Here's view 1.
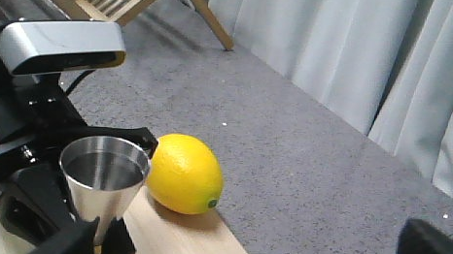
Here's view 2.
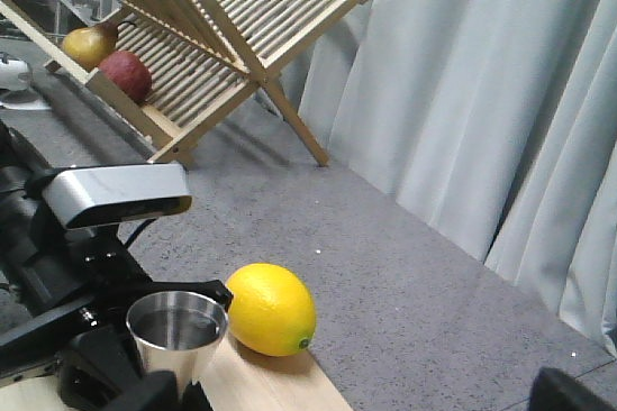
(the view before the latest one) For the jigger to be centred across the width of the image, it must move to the right.
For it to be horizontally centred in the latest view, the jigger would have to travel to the right.
